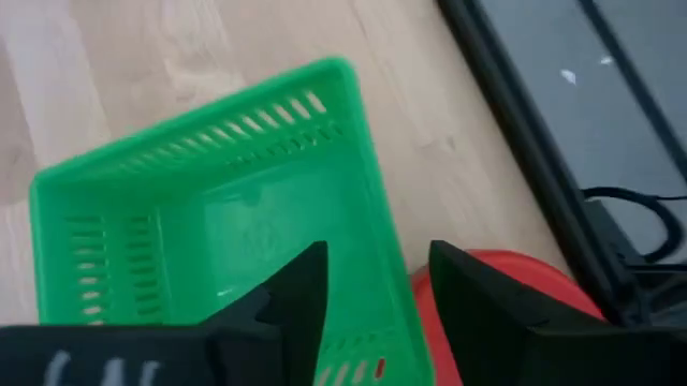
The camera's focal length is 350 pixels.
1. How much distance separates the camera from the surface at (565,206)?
22.0 cm or so.
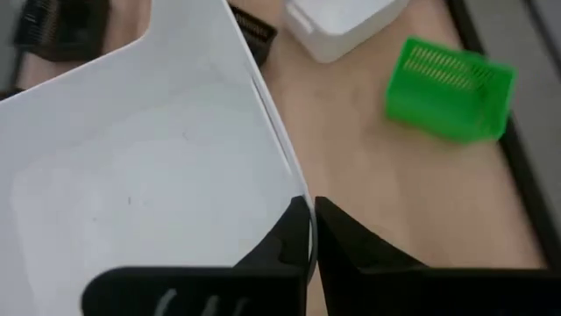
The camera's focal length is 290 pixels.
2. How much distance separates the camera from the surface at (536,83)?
44.6 cm or so.
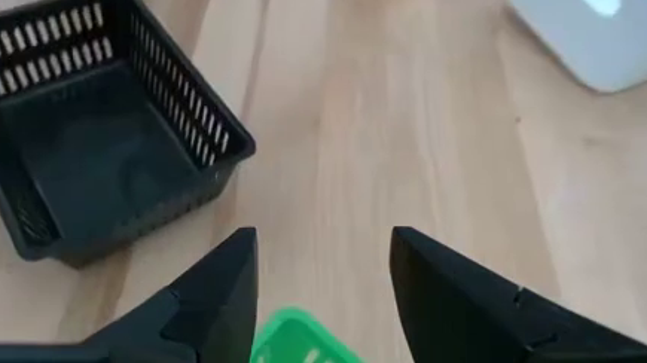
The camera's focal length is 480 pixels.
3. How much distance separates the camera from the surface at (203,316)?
6.3 cm or so.
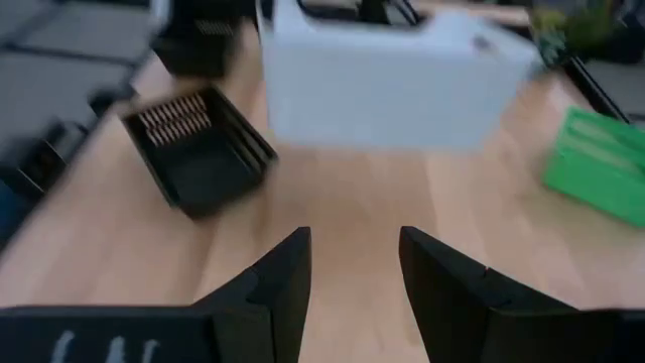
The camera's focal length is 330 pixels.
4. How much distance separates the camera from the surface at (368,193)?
37.1 cm or so.
